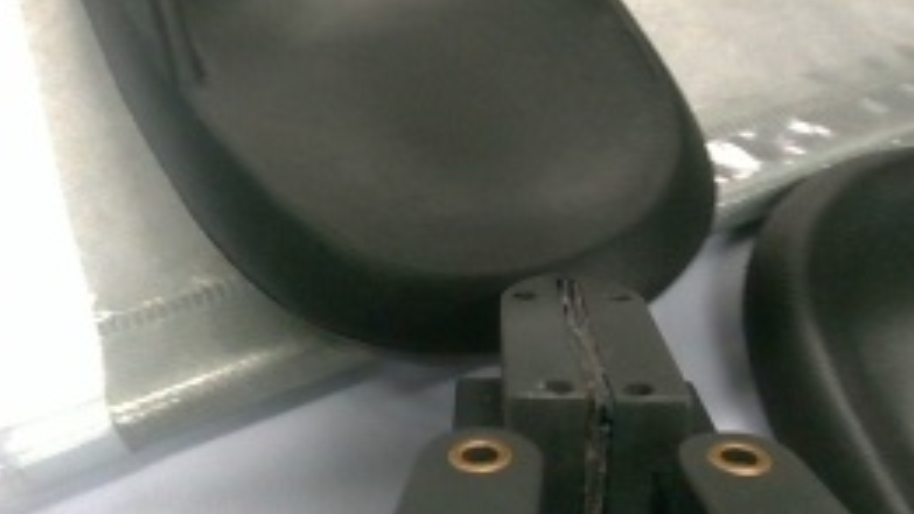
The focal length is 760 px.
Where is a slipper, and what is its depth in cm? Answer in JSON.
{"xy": [418, 127], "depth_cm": 12.5}
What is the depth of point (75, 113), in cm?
16.7
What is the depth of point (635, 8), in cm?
19.8
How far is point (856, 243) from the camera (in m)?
0.133
